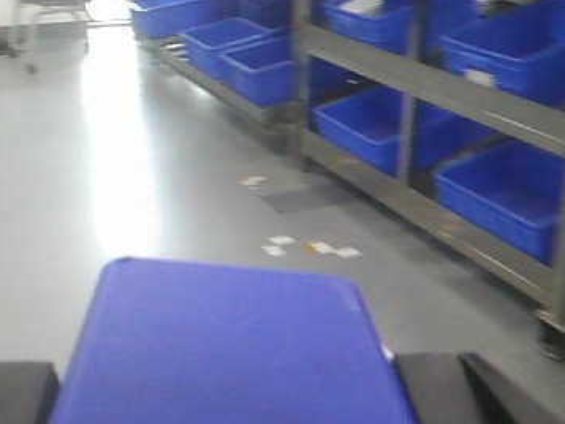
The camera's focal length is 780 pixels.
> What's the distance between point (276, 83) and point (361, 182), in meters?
0.676 m.
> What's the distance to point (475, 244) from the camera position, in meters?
2.138 m.
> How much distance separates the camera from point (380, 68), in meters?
2.379 m.
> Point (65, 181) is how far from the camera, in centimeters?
289.0 cm.
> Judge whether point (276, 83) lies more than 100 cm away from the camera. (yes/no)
Yes.
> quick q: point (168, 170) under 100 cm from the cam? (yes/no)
No.
